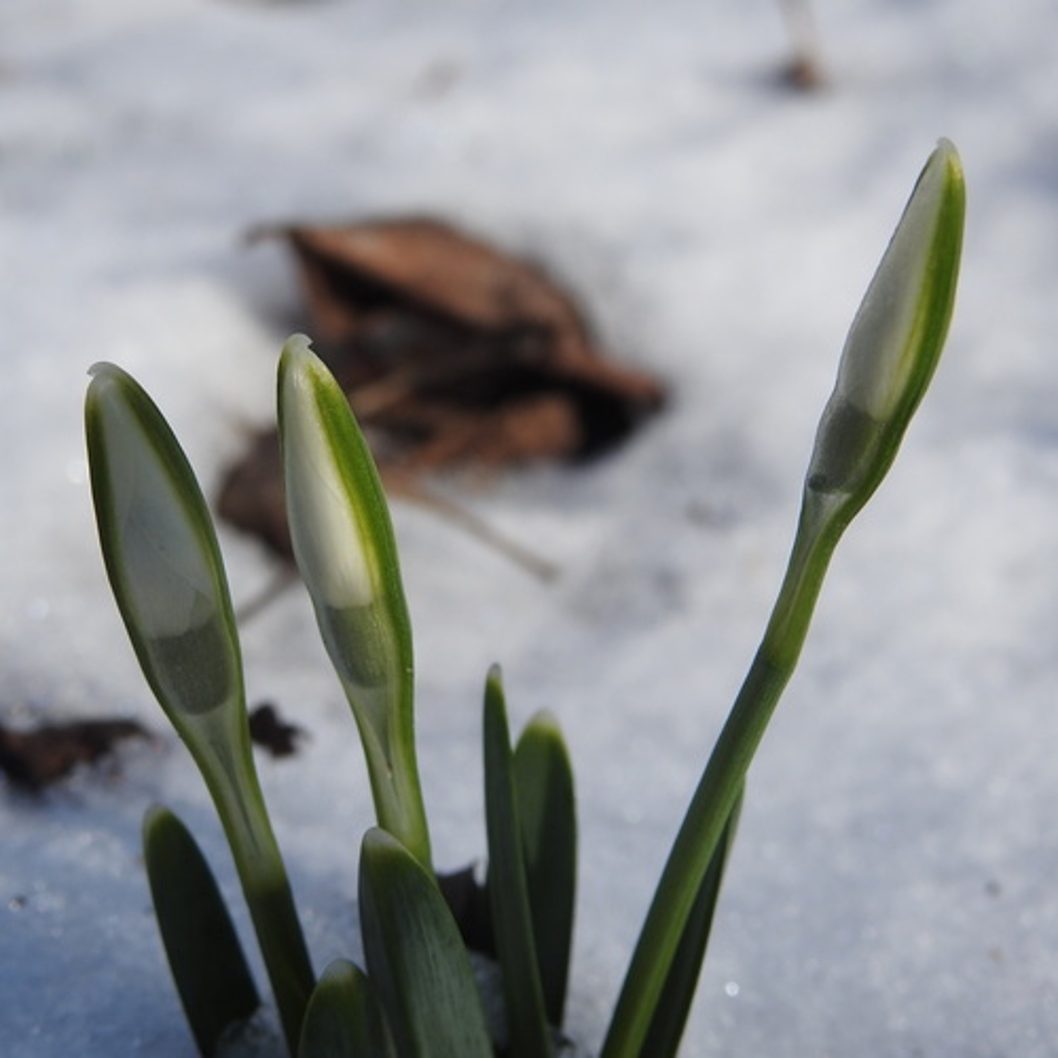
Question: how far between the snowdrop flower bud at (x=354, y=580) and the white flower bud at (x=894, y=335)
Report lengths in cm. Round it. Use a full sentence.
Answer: The snowdrop flower bud at (x=354, y=580) and the white flower bud at (x=894, y=335) sit about 4 cm from each other.

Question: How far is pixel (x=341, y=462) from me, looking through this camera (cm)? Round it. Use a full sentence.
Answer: Measured from the camera, pixel (x=341, y=462) is 17 cm away.

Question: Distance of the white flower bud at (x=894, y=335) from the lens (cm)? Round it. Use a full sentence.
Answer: Judging by eye, the white flower bud at (x=894, y=335) is 16 cm from the camera.

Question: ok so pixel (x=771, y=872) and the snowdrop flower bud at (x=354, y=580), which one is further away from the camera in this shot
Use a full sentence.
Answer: Out of pixel (x=771, y=872) and the snowdrop flower bud at (x=354, y=580), the one further from the camera is pixel (x=771, y=872).

